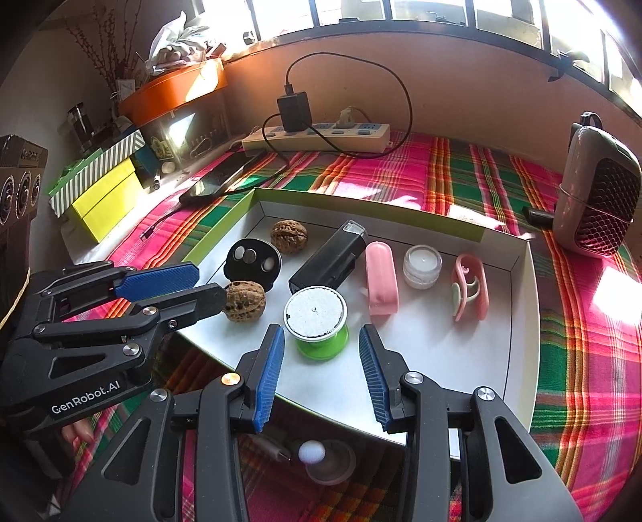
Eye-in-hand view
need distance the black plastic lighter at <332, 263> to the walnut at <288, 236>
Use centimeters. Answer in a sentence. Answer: It's about 4.9 cm.
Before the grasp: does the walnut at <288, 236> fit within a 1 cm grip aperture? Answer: no
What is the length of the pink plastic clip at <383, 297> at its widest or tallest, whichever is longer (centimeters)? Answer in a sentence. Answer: That's around 4.8 cm.
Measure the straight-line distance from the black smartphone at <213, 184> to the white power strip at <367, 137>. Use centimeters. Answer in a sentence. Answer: I'd say 22.5 cm.
